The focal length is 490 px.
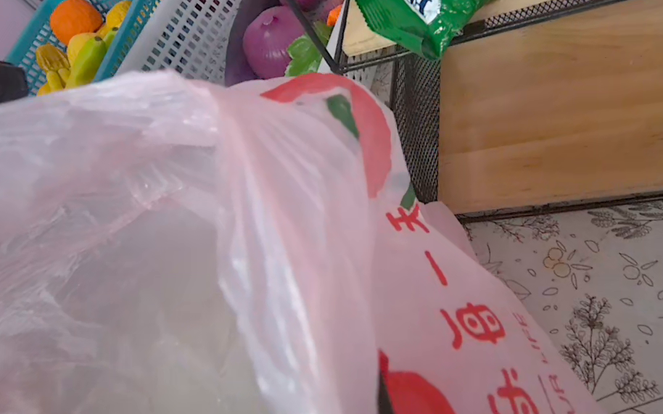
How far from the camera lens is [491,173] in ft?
1.096

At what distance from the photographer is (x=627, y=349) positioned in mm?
267

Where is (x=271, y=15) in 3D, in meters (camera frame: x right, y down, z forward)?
(-0.058, -0.175, 0.455)

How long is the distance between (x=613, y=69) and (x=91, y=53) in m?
0.510

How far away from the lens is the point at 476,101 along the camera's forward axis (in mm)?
365

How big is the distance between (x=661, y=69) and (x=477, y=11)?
185mm

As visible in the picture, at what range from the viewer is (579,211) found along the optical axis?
30.5 centimetres

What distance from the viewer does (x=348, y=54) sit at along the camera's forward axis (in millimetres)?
230

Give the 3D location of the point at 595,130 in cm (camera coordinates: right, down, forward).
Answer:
(17.3, -4.7, 30.7)

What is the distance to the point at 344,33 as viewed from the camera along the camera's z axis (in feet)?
0.764

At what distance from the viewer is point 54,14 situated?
2.261 ft

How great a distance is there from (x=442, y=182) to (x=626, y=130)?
0.404 feet

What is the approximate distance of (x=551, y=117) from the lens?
325 mm

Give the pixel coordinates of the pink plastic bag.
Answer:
[120, 299]
